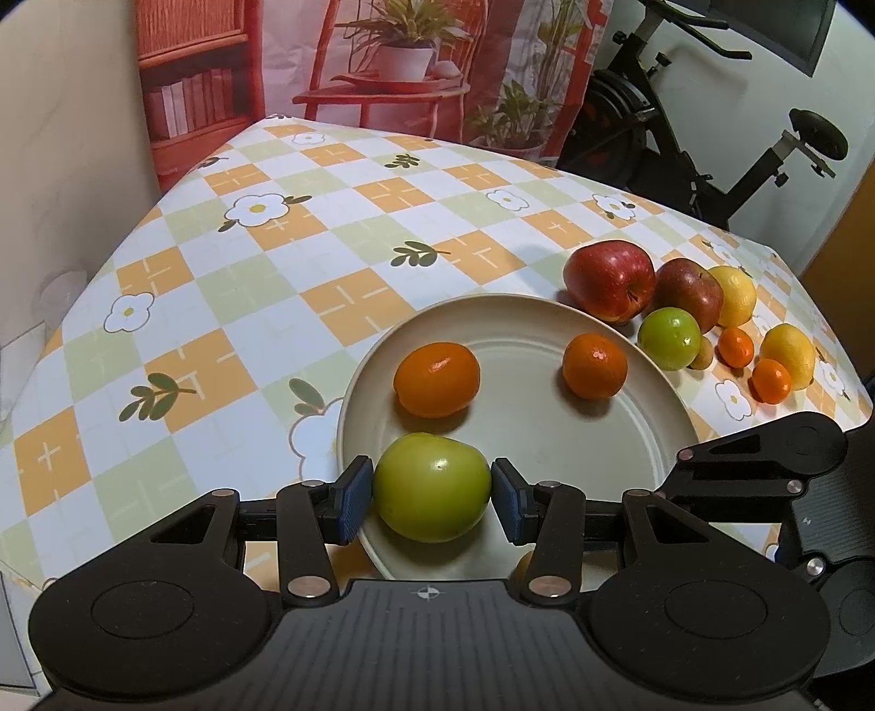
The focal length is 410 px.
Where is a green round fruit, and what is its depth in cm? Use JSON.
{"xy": [432, 487], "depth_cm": 13.9}
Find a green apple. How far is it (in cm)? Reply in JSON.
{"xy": [670, 338], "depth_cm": 24.0}
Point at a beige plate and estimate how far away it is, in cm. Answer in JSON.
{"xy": [493, 307], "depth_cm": 24.1}
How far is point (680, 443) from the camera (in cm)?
20.5
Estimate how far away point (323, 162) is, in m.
0.379
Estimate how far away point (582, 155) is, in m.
1.260
